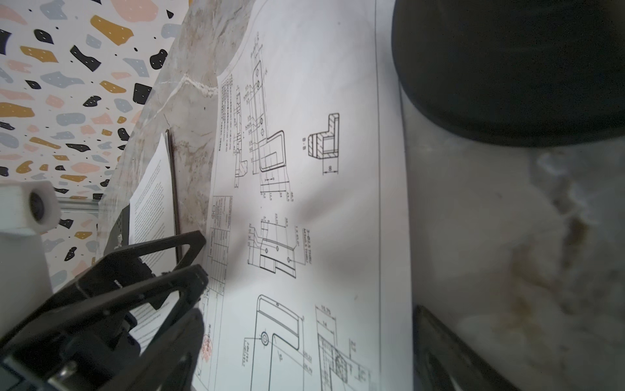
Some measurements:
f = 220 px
Q: How far does the arm still need to advance before the fingertips are even with the drawing sheet seen at (304, 303)?
A: Roughly 2.8 centimeters.
